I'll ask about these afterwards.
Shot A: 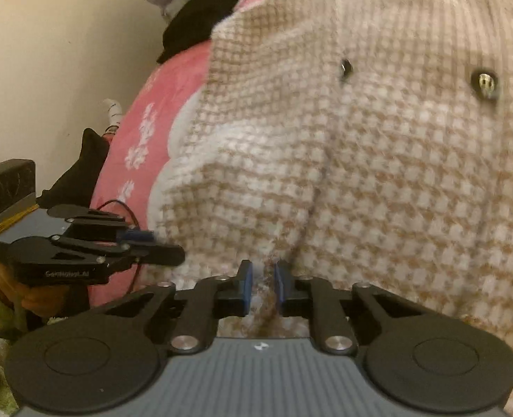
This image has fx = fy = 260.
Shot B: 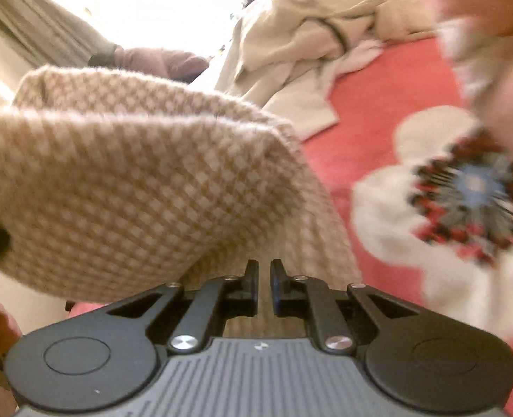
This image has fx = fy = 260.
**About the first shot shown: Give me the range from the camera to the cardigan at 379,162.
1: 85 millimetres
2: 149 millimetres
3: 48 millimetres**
2

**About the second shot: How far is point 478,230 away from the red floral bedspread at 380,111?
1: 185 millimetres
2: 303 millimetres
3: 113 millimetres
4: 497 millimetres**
1

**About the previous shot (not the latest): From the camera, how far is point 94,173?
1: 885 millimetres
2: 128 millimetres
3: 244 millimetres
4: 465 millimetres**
4

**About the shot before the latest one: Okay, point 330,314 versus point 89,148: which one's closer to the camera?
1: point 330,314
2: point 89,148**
1

